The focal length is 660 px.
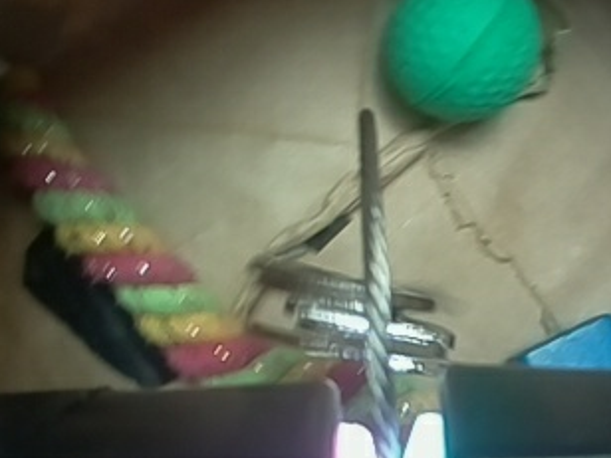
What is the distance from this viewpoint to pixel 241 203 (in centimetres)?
18.4

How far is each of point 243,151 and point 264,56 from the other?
2.9cm

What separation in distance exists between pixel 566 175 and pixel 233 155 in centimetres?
9.7

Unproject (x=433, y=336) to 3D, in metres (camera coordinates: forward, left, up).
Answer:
(0.183, -0.035, -0.030)

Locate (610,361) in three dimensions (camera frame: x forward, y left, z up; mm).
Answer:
(169, -81, -36)

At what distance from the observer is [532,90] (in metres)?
0.184

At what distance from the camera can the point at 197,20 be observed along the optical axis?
18.9cm

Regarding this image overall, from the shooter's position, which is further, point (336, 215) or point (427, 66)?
point (336, 215)

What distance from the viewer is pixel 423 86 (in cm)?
15.8

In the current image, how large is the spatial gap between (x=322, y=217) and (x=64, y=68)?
0.083m

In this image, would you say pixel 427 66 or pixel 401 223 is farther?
pixel 401 223

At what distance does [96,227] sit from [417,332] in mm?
89

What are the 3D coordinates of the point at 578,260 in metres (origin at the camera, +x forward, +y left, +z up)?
(0.184, -0.079, -0.010)

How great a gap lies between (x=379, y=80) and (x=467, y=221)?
0.048 metres

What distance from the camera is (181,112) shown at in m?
0.186

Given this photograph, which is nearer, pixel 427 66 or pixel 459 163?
pixel 427 66

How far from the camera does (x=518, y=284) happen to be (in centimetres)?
18.5

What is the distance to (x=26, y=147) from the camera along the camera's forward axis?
16.8 centimetres

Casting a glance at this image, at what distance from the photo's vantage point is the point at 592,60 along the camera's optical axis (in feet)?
0.610

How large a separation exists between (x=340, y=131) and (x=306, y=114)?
0.011 metres

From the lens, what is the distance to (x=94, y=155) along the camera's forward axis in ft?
0.606
